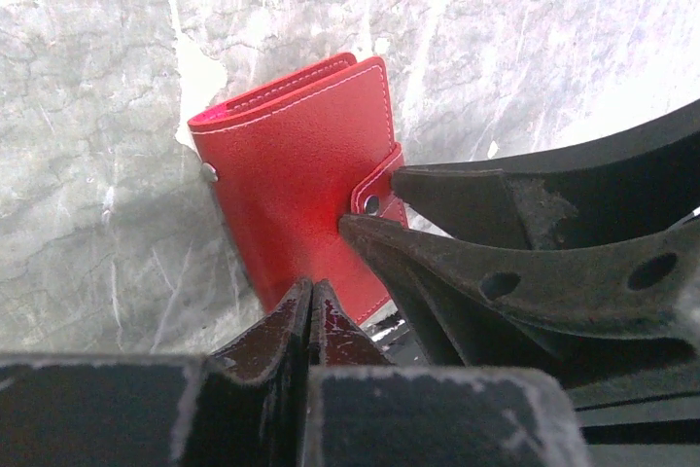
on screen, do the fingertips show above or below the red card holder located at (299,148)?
Below
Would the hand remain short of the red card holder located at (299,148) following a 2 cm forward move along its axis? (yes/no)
Yes
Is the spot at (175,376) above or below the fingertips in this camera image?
Below
